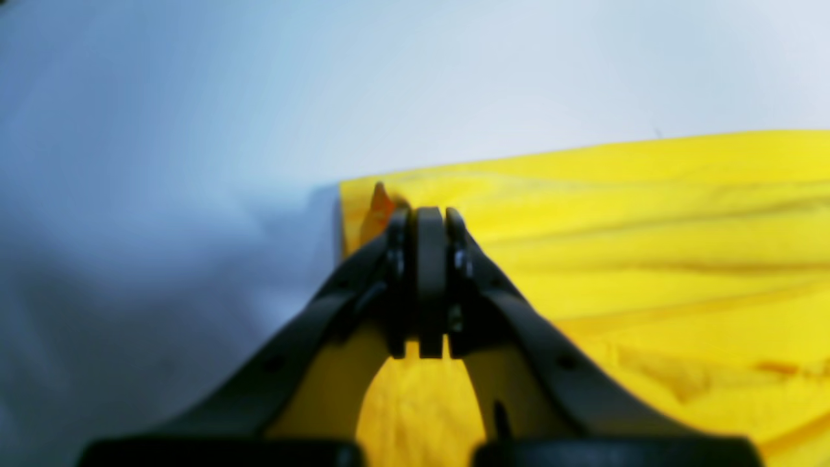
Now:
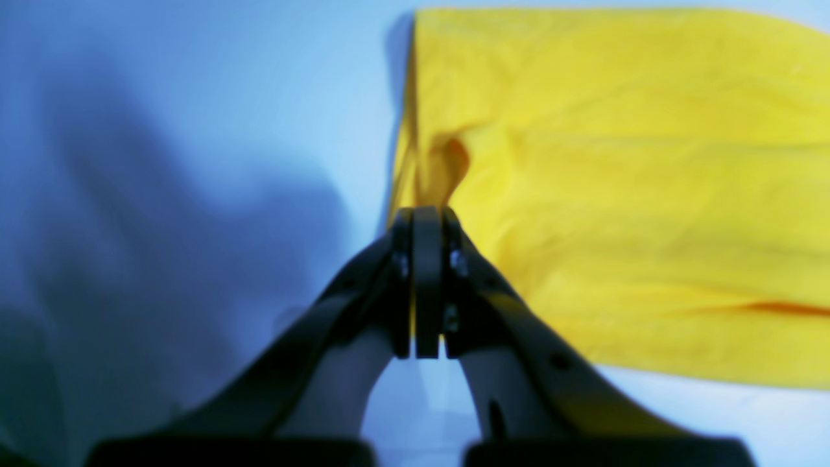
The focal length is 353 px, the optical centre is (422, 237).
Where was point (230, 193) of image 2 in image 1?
[158, 256]
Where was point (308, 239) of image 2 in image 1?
[243, 285]
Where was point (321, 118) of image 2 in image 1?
[244, 174]
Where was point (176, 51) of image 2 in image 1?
[94, 134]
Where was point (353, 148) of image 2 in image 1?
[277, 195]
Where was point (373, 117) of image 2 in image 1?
[292, 166]
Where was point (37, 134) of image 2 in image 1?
out of view
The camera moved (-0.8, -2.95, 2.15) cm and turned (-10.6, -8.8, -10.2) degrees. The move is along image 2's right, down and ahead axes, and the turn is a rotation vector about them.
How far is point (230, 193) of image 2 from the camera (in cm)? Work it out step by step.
Same point in image 1: (158, 256)
Lens distortion: small
Corrected for the turn = (158, 256) rotated by (10.6, 8.8, 10.2) degrees = (237, 153)
Shift in y = 153 - 193 = -40 px
Pixels from centre = 153 - 237 = -84 px
Depth = (focal length · move down - pixels from centre · move ahead) / shift = (353 · (-2.95) - (-84) · 2.15) / (-40) = (-1041.35 - (-180.6)) / (-40) = -860.75 / (-40) = 21.5 cm
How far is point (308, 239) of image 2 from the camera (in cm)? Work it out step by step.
Same point in image 1: (243, 285)
Lens distortion: small
Corrected for the turn = (243, 285) rotated by (10.6, 8.8, 10.2) degrees = (307, 193)
Shift in y = 193 - 239 = -46 px
Pixels from centre = 193 - 237 = -44 px
Depth = (focal length · move down - pixels from centre · move ahead) / shift = (353 · (-2.95) - (-44) · 2.15) / (-46) = (-1041.35 - (-94.6)) / (-46) = -946.75 / (-46) = 20.6 cm
